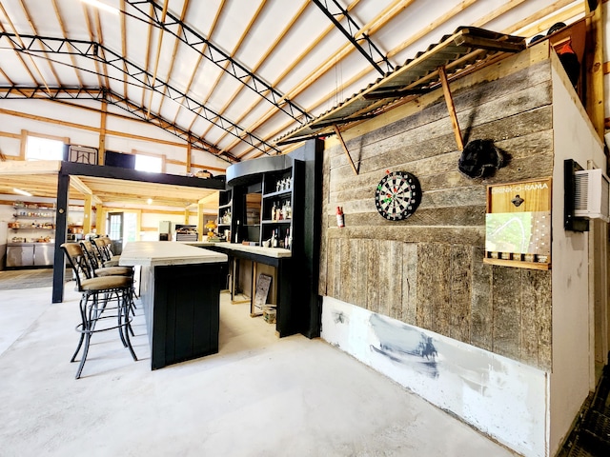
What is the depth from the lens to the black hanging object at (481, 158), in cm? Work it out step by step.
Opposite edges: (458, 160), (504, 160)
Physical size parallel to the image plane ≈ 29.9 cm
Size in pixels = 504 - 458 = 46 px
Focal length ≈ 260 px
Distance = focal length * physical size / size in pixels = 260 * 29.9 / 46 = 169.0 cm
